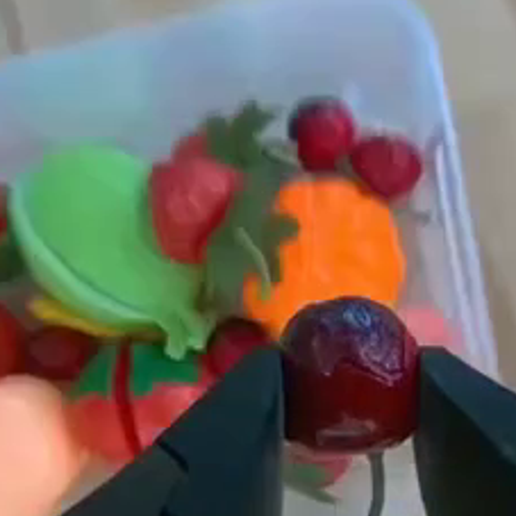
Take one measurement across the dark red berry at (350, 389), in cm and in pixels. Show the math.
True span ≈ 2.2 cm
Edge pixels: (350, 296), (350, 453)
Apparent span = 453 - 296 = 157 px
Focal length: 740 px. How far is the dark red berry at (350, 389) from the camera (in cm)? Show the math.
Depth = focal length × true span / apparent span = 740 × 2.2 / 157 = 10.4 cm
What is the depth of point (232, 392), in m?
0.087
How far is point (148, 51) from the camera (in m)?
0.280
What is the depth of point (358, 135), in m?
0.258
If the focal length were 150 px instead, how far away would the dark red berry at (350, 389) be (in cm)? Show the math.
Depth = focal length × true span / apparent span = 150 × 2.2 / 157 = 2.1 cm
